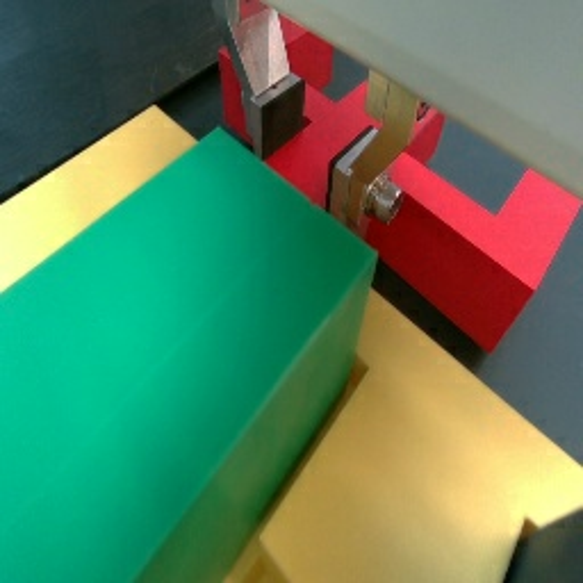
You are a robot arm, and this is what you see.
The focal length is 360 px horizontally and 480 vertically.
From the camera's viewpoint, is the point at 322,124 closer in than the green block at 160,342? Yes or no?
No.
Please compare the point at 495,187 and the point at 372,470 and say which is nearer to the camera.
Closer: the point at 372,470
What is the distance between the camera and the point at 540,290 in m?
Maybe 0.153 m.
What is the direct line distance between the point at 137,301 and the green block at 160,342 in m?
0.006 m
